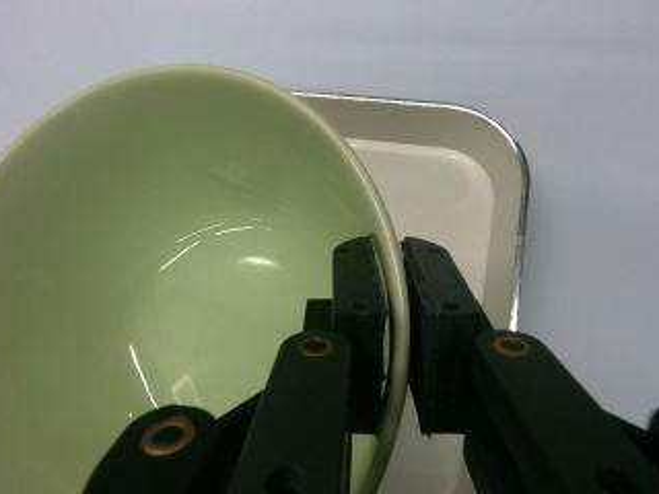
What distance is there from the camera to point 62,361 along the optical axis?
0.409 feet

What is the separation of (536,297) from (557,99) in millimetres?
81

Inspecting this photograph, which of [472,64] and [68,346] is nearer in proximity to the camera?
[68,346]

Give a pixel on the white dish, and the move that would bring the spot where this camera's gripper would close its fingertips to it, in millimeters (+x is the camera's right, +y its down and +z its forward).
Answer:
[447, 196], offset (31, -25, 54)

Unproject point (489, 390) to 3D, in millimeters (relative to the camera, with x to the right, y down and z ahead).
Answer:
(23, 20, 62)

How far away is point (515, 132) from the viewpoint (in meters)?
0.170

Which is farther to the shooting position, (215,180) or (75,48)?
(75,48)

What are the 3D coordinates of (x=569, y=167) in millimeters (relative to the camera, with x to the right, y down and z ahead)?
(89, -29, 162)

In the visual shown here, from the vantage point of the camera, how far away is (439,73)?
0.185 m

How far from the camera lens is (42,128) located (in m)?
0.101

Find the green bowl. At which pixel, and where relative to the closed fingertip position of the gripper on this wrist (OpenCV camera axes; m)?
(139,299), offset (-0.075, 0.011, 0.036)

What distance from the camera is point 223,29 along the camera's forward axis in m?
0.217

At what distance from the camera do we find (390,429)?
72 millimetres

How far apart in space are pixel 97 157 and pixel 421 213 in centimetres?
10.6

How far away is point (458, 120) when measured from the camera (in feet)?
0.527

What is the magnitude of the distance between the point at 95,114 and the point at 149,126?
12 mm

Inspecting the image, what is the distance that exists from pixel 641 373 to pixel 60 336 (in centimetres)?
17.2

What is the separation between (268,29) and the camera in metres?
0.211

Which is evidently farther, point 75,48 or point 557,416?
point 75,48
